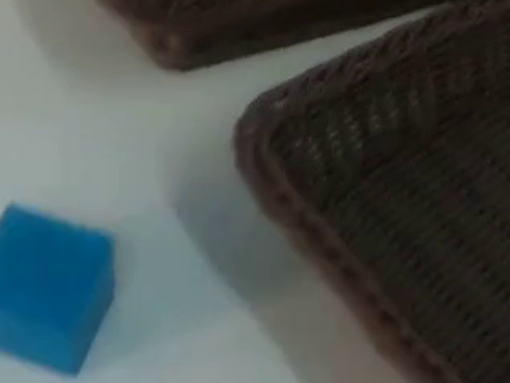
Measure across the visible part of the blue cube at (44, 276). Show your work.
Real span: about 6.3 cm
Edges: (16, 356), (63, 223)
Span in the image = sqrt((63 - 16)^2 + (356 - 223)^2) = 141 px
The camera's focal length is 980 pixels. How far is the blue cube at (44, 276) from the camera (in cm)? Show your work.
Distance from the camera = focal length * real span / span in the image = 980 * 6.3 / 141 = 43.8 cm
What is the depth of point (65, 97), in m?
0.51
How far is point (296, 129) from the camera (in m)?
0.44
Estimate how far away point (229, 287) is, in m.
0.46
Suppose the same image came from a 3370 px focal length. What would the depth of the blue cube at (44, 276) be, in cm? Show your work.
Distance from the camera = focal length * real span / span in the image = 3370 * 6.3 / 141 = 150.6 cm
